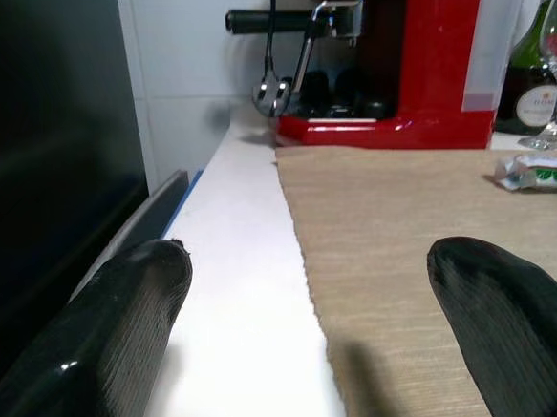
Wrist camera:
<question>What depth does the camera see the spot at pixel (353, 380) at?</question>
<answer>Roughly 5.5 inches.</answer>
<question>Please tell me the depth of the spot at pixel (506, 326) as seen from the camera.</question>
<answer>Roughly 2.7 inches.</answer>
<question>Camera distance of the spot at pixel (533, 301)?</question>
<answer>Roughly 2.5 inches.</answer>
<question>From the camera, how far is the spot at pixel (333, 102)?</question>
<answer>Roughly 21.1 inches.</answer>
